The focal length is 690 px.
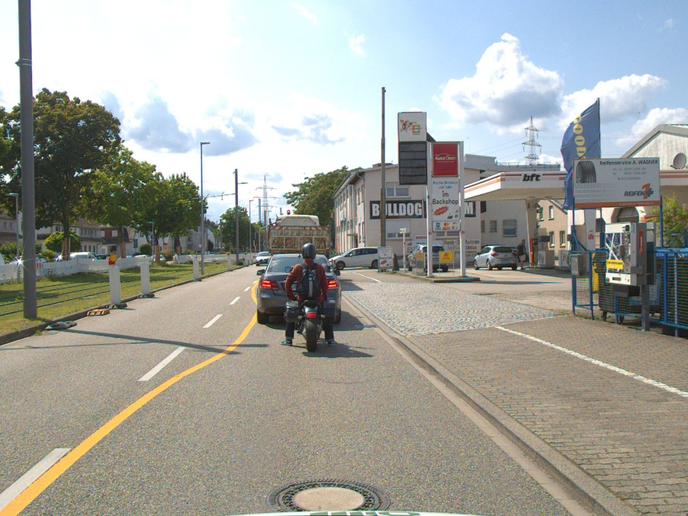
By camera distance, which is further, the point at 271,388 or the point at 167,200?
the point at 167,200

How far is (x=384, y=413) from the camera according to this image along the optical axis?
6.75 meters

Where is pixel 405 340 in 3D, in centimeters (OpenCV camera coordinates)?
(105, 134, 1184)

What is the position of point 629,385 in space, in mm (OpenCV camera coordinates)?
(3097, 1322, 7607)

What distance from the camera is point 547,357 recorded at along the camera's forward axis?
9712mm

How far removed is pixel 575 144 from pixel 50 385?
19.9m

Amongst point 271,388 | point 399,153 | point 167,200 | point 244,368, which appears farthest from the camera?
point 167,200

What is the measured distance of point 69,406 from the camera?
23.0ft

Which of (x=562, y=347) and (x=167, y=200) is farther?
(x=167, y=200)

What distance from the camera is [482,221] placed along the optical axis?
6737 cm

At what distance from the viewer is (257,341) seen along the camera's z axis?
12172 mm

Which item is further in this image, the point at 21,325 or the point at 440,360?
the point at 21,325

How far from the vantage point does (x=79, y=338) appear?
1336 centimetres

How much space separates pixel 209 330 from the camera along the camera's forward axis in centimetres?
1395

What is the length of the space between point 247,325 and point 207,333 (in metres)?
1.55

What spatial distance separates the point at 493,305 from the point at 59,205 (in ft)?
112

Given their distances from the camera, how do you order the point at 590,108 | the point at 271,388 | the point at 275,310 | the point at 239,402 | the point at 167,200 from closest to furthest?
1. the point at 239,402
2. the point at 271,388
3. the point at 275,310
4. the point at 590,108
5. the point at 167,200

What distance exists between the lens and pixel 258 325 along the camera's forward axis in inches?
581

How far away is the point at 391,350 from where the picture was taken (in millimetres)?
11166

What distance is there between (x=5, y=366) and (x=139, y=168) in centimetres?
5544

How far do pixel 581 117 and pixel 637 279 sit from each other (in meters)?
13.1

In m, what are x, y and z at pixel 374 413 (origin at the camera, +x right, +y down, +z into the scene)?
(0.29, 1.43, 6.72)

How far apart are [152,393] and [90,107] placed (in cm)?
4263
